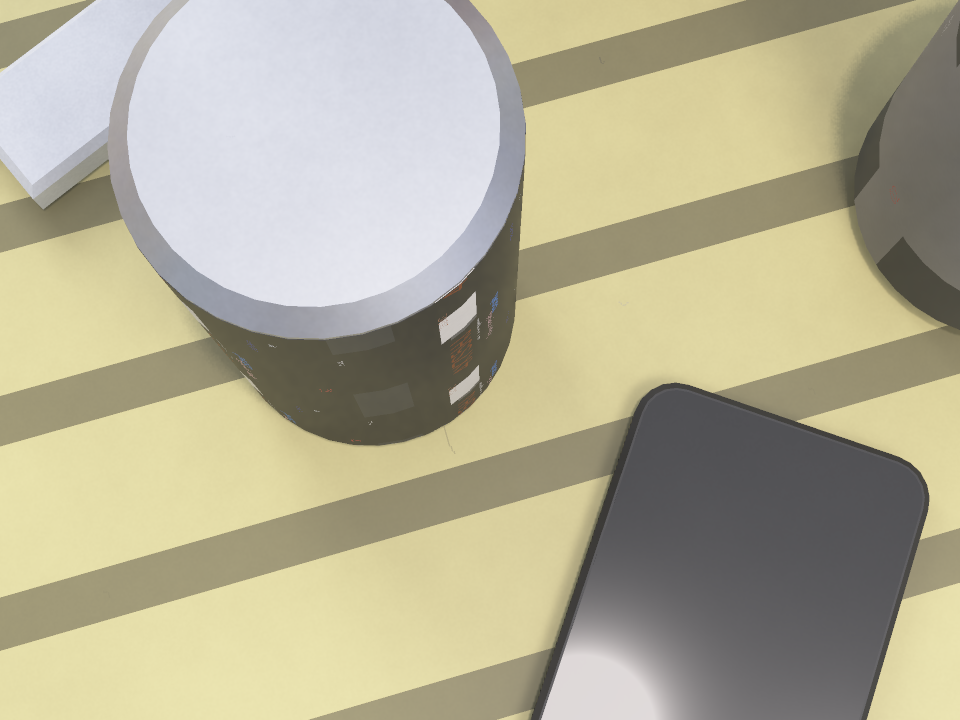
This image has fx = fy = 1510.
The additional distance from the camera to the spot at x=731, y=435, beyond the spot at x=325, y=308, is one hundred ten millimetres.
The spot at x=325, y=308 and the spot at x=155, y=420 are one hundred thirty-three millimetres apart.
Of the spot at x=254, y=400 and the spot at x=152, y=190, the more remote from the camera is the spot at x=254, y=400.
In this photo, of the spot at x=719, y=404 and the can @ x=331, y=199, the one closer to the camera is the can @ x=331, y=199.
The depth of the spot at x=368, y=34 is two hundred thirty-seven millimetres.
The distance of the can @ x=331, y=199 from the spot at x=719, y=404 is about one hundred thirty-seven millimetres.
